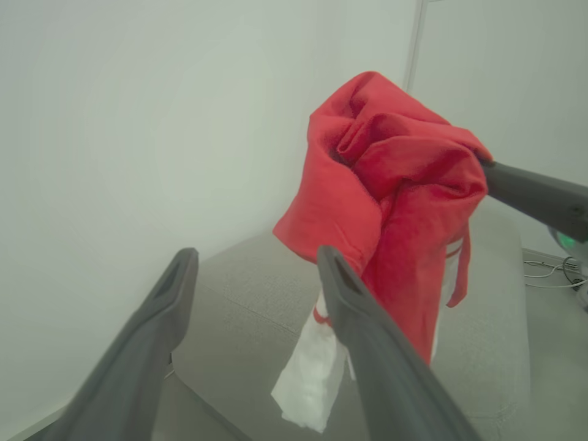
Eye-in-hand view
### What depth does the camera see the point at (113, 198) at?
~0.519 metres

### Depth to the point at (404, 266), please.
~0.153 metres

### Can you tell how far the point at (102, 136) is from the camera?
~0.475 metres

### What distance is the point at (32, 356) from the camera at?
~0.464 metres

### 0.3 metres — is the point at (88, 265) closer than that to the camera? Reply YES or NO.
NO

